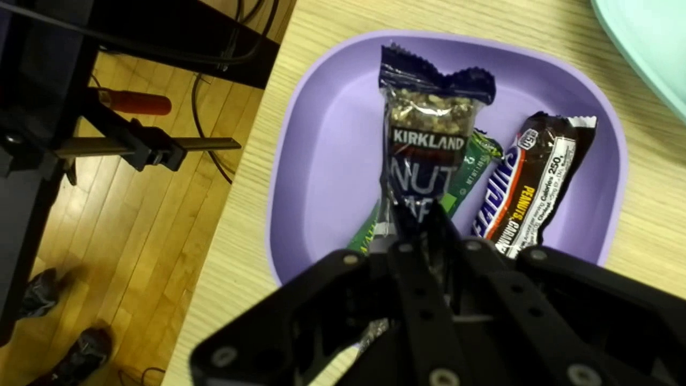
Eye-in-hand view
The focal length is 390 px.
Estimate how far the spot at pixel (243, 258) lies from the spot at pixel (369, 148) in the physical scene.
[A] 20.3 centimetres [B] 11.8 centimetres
B
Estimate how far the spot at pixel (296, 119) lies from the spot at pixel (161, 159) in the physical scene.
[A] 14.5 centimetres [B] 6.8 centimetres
A
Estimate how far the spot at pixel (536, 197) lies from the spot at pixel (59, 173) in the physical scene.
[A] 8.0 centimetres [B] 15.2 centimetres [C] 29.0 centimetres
C
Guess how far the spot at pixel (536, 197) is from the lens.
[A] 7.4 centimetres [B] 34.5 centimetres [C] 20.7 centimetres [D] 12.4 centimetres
C
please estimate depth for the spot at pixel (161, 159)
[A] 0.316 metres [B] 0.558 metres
A
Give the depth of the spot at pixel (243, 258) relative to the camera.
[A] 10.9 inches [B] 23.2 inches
A
